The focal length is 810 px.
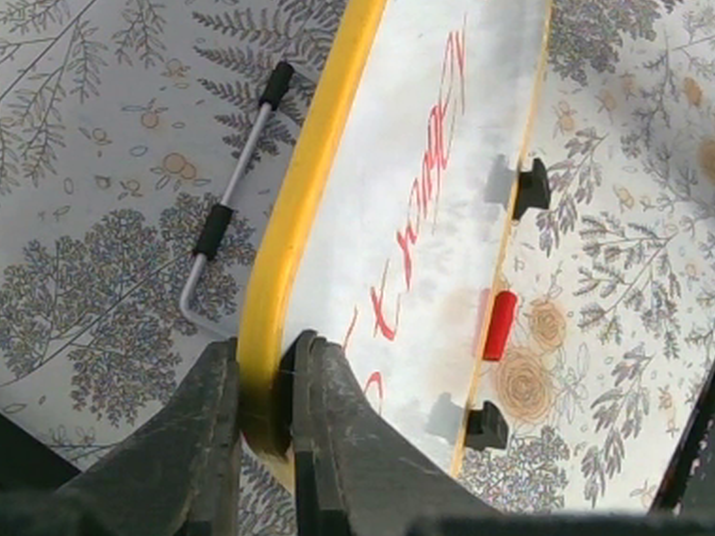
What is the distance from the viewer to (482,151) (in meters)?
0.318

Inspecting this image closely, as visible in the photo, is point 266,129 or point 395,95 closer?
point 395,95

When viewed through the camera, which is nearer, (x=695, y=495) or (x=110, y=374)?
(x=110, y=374)

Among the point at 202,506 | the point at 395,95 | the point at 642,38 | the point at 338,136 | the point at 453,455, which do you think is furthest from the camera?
the point at 642,38

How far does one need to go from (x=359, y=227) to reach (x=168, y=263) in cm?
21.4

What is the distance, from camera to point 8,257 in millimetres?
331

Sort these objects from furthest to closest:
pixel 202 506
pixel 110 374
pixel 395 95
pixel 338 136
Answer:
pixel 110 374 > pixel 395 95 > pixel 338 136 > pixel 202 506

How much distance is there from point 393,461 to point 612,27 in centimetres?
55.9

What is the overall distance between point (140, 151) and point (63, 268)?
0.226 feet

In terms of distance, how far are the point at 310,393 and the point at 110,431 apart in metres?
0.251

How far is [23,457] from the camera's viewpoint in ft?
0.963

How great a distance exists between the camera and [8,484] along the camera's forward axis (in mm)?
286

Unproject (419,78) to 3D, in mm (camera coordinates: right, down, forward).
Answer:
(15, -47, 204)

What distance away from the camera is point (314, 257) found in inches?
5.57

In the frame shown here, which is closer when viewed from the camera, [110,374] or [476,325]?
[110,374]

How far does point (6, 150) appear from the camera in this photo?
343 millimetres

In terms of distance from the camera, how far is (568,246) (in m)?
0.502

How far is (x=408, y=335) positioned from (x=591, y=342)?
279 millimetres

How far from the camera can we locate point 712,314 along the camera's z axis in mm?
553

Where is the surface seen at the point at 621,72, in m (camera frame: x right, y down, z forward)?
(0.181, -0.135, 0.574)

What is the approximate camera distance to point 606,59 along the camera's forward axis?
571 mm

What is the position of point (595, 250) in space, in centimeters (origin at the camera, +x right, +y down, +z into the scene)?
(14.5, -1.1, 51.3)

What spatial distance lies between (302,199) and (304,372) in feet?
0.102
